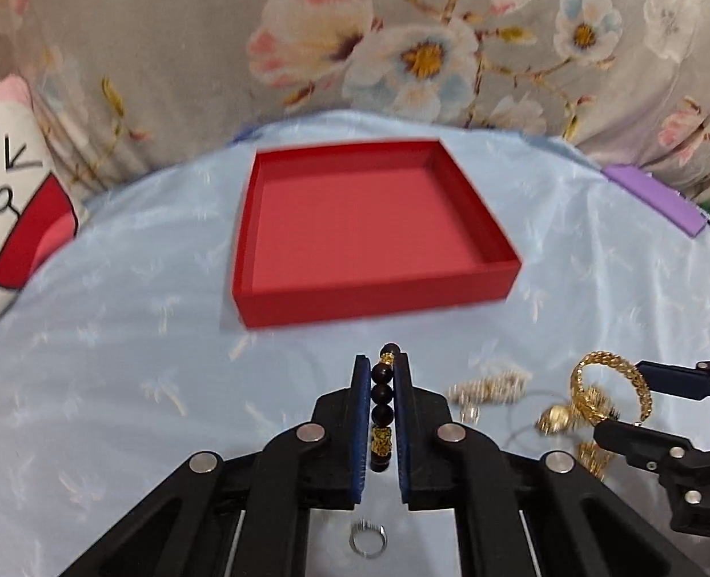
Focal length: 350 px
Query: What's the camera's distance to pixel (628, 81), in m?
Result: 0.435 metres
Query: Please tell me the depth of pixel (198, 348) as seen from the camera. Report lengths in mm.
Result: 273 millimetres
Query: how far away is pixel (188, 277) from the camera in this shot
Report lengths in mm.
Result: 339 millimetres
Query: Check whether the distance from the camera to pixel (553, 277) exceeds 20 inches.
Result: no
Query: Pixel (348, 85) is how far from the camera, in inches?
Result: 18.4 inches
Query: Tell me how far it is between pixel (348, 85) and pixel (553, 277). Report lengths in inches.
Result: 15.5 inches
